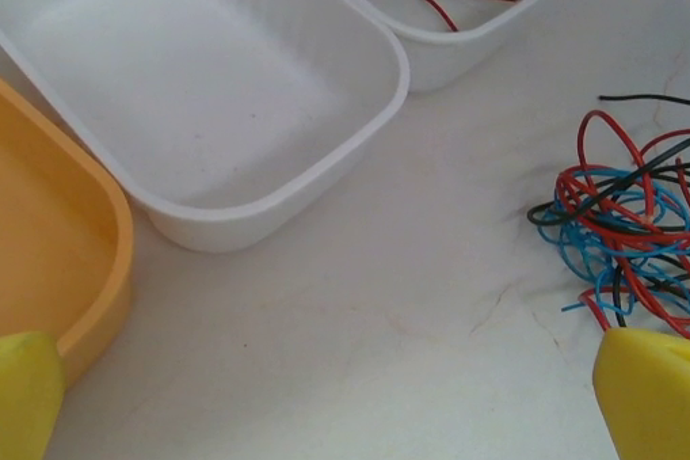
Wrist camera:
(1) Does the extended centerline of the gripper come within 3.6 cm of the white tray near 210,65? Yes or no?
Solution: No
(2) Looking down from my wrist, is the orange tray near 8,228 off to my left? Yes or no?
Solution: Yes
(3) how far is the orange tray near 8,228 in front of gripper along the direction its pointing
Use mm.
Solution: 154 mm
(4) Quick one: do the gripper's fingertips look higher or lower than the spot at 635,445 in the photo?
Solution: Higher
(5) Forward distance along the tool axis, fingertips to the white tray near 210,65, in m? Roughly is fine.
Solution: 0.27 m
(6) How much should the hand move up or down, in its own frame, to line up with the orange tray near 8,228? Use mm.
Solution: Down 75 mm
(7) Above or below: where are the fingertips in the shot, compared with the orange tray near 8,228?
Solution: Below
